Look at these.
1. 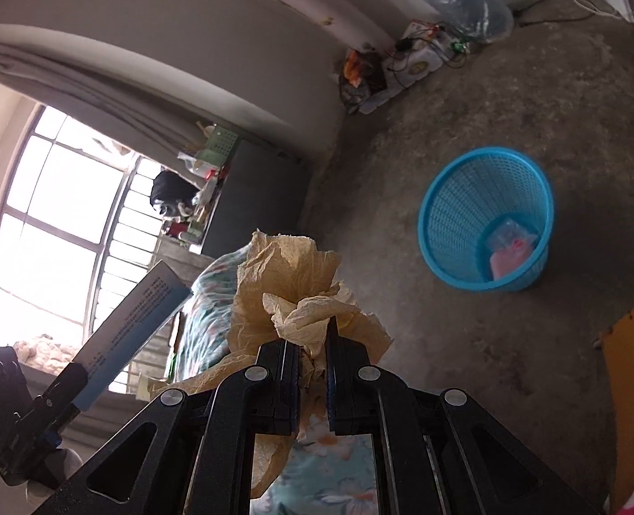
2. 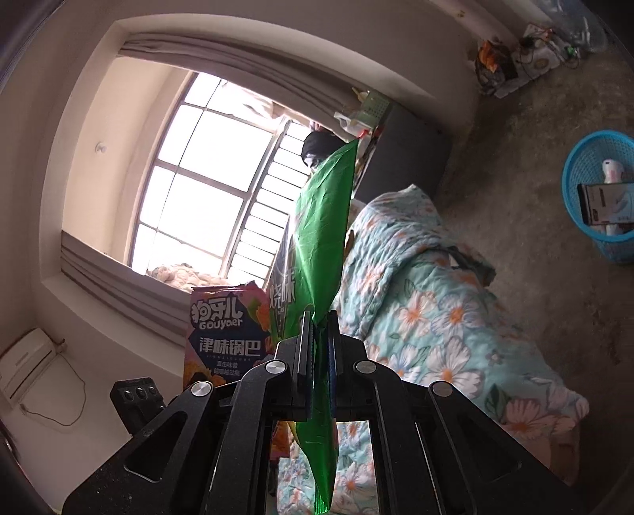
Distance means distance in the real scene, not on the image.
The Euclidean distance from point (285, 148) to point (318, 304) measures 98.5 inches.
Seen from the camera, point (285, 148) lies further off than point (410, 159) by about 46.7 inches.
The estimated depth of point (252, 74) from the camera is 43.2 inches.
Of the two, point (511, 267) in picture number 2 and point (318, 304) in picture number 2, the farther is point (511, 267) in picture number 2.
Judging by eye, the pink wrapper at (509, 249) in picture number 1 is 18.3 inches from the camera.
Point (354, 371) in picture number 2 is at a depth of 2.9 inches.
